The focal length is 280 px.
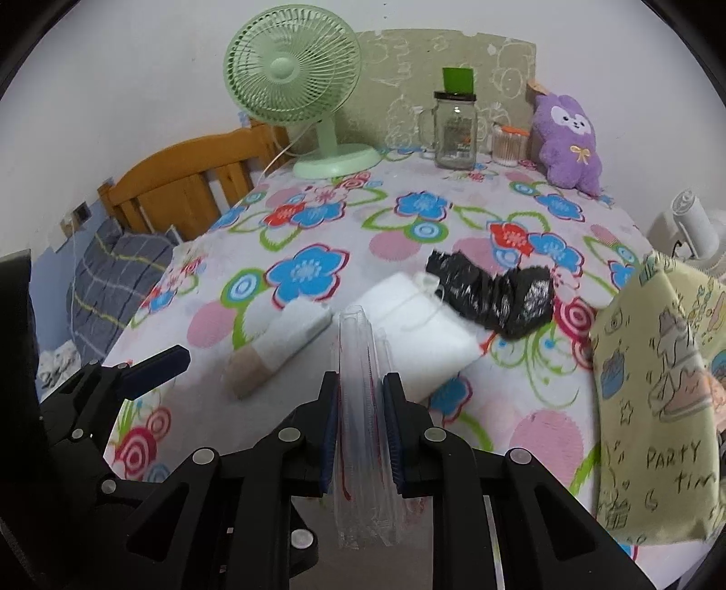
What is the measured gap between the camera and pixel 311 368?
0.641ft

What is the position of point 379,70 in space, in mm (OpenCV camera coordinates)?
(38, -491, 413)

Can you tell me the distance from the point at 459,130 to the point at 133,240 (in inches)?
41.12

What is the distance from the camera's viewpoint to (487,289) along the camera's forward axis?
0.627ft

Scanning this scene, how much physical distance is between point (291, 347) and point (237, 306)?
9.2cm

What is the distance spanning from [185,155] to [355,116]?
0.499 m

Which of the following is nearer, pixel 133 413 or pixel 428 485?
pixel 428 485

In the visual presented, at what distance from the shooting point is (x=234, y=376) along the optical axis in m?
0.184

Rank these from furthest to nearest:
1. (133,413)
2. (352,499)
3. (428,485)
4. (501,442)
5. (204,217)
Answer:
(204,217)
(133,413)
(501,442)
(352,499)
(428,485)

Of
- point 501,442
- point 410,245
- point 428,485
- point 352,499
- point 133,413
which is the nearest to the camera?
point 428,485

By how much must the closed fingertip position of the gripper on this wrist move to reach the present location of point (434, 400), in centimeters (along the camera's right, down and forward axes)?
(4.6, 2.0, 3.8)

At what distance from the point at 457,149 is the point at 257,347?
42.4 centimetres

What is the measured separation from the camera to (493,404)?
158mm

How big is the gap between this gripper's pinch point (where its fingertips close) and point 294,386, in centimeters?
7.6

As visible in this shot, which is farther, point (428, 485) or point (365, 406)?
point (365, 406)

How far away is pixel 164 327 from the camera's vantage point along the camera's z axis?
0.806ft

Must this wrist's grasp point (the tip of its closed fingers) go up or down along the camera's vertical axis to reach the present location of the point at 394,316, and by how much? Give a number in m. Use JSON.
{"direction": "up", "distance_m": 0.033}

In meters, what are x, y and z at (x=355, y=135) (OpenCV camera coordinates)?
(-0.012, -0.394, 0.539)

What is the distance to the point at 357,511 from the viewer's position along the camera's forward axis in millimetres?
100

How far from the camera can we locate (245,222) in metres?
0.373

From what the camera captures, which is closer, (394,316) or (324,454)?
(324,454)

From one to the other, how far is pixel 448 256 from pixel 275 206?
0.294 m

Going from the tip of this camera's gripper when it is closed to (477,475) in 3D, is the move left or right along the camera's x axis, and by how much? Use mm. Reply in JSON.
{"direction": "right", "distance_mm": 29}

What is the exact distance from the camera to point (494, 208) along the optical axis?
0.318 metres

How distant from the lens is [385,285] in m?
0.206

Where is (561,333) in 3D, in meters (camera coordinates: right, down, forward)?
(0.162, 0.018, 0.183)

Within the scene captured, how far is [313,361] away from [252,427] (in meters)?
0.065
